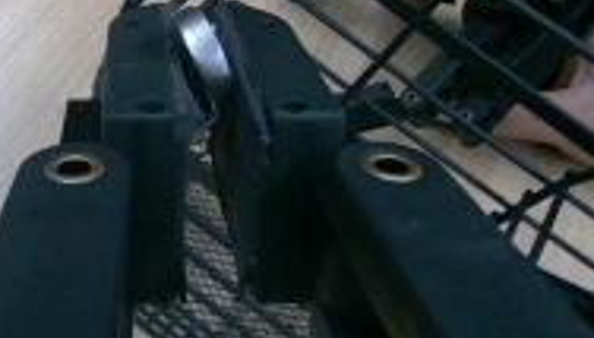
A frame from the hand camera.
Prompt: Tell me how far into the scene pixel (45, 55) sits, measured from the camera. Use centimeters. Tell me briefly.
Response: In camera coordinates, pixel (45, 55) has a depth of 28.6 cm.

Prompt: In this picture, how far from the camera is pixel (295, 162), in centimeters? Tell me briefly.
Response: From where the picture was taken, pixel (295, 162) is about 8.6 cm away.

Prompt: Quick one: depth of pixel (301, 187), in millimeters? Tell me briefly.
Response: Pixel (301, 187) lies at roughly 87 mm from the camera.

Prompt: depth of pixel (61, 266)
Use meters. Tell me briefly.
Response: From the viewpoint of this photo, pixel (61, 266) is 0.060 m away.

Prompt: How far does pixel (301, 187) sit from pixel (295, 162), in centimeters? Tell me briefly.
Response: The distance from pixel (295, 162) to pixel (301, 187) is 0.4 cm.

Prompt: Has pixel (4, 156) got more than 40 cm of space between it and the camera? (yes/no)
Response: No.

